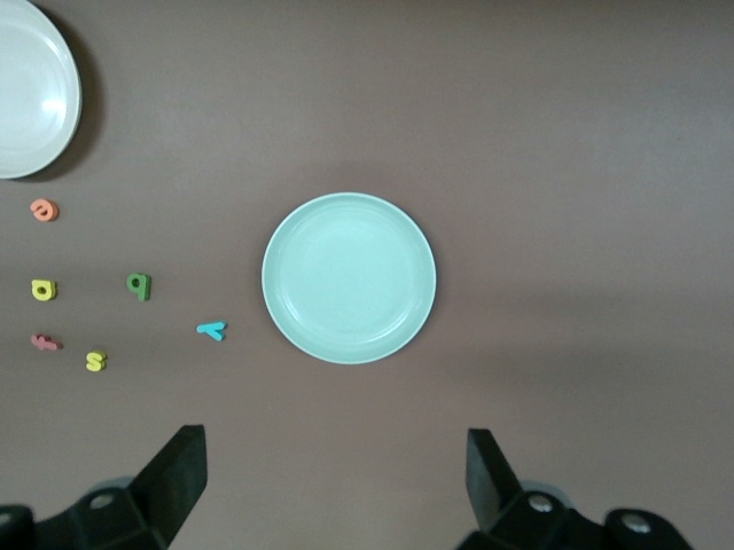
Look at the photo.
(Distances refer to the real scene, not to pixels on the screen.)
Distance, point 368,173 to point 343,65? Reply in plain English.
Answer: They're about 12.0 cm apart.
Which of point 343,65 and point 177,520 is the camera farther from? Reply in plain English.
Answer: Looks like point 343,65.
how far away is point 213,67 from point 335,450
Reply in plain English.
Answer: Somewhere around 48.6 cm.
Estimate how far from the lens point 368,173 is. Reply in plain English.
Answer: It's roughly 50.9 cm from the lens.
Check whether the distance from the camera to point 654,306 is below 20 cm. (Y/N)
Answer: N.
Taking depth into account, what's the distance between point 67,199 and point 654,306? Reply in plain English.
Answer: About 71.3 cm apart.
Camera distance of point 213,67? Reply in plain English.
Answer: Roughly 49.4 cm.
